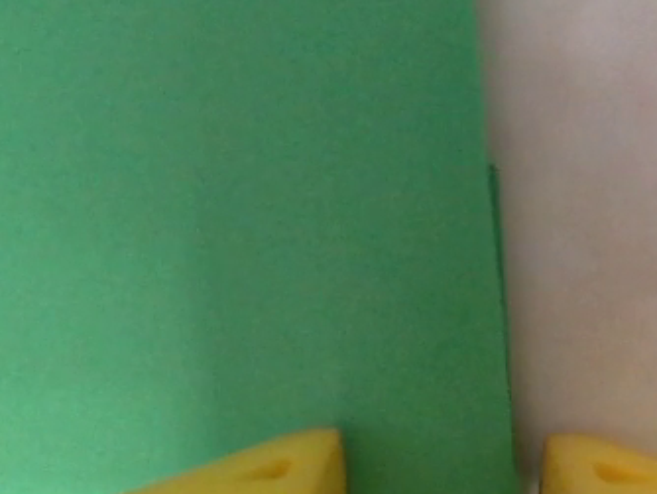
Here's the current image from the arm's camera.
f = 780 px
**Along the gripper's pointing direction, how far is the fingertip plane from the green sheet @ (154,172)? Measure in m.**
~0.012m

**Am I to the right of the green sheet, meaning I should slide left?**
yep

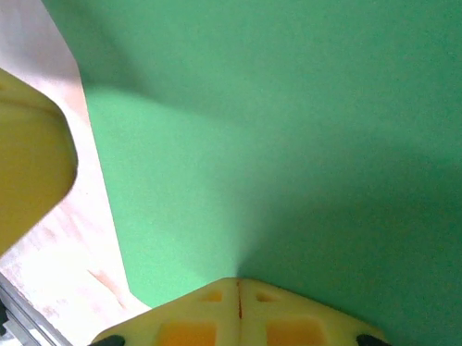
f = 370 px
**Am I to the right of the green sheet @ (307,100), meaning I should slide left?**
nope

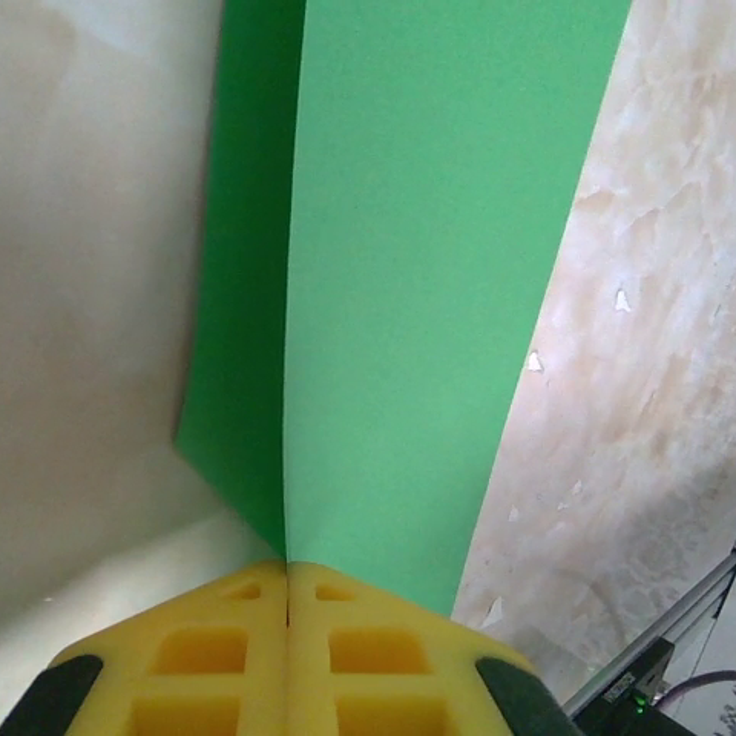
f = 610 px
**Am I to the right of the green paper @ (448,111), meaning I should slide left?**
nope

